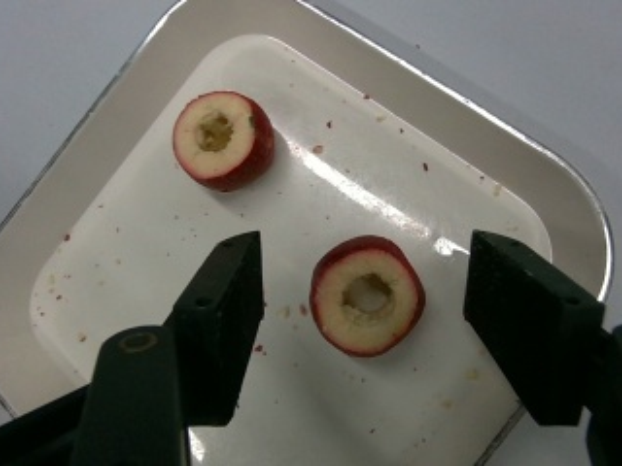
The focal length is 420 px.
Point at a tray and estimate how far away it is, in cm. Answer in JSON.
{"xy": [405, 167], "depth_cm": 12.8}
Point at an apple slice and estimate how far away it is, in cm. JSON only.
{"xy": [224, 131], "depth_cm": 12.7}
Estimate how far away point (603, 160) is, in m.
0.120
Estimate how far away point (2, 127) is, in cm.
16.5
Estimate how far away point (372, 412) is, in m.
0.119
